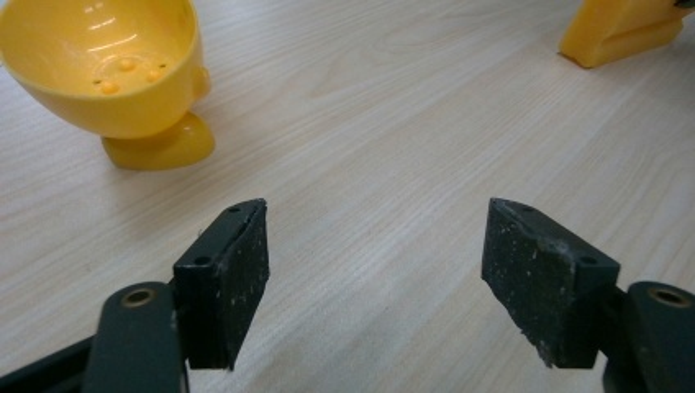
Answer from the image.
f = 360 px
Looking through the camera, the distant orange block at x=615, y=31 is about 0.251 m away.
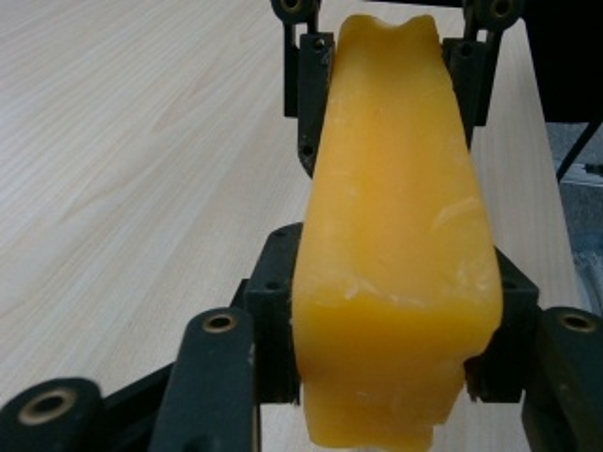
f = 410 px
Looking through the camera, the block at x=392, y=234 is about 0.065 m away.
